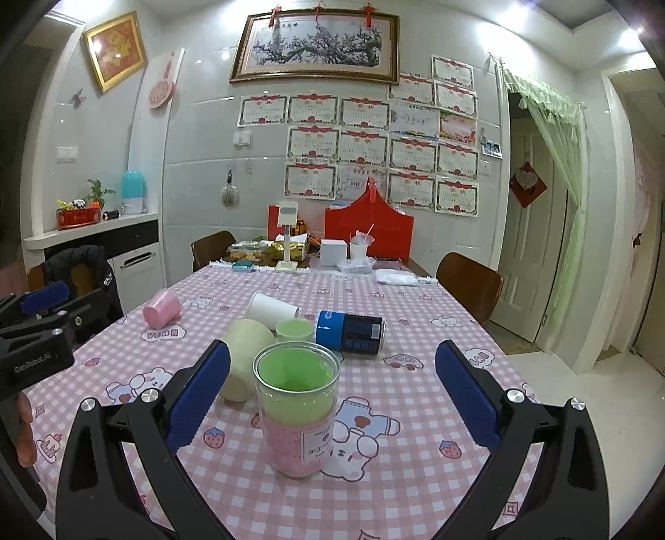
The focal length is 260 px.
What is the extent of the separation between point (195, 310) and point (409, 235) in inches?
37.63

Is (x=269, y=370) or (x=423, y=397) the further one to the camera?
(x=423, y=397)

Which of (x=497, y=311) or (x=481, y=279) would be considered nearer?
(x=481, y=279)

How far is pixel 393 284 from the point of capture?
31.73 inches

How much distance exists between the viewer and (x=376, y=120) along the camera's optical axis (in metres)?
1.19

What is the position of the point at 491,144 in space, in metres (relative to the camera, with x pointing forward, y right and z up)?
(1.181, 0.956, 0.755)

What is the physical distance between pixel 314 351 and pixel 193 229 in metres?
1.47

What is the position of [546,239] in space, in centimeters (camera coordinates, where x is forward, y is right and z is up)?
(157.7, 179.6, 26.3)

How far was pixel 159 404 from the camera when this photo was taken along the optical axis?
0.06 meters

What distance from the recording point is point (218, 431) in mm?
236

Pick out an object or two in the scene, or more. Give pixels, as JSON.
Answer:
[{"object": "clear cup", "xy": [297, 411]}]

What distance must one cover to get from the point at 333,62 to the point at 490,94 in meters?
0.98

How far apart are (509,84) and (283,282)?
181.4 centimetres

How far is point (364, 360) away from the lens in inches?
16.25

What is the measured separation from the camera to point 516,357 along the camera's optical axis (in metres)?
1.55

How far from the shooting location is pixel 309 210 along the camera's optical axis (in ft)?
4.40

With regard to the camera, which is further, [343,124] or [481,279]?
[343,124]

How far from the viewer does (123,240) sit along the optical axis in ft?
3.45
